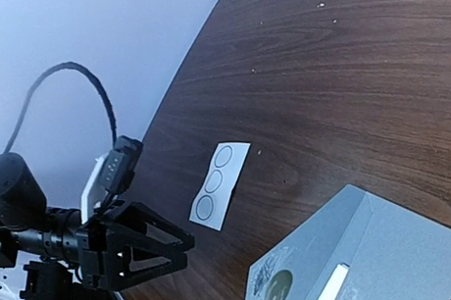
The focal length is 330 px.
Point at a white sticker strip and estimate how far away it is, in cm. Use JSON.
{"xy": [209, 206], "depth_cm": 42.0}
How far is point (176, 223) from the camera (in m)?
0.460
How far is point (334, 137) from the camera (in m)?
0.329
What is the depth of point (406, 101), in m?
0.286
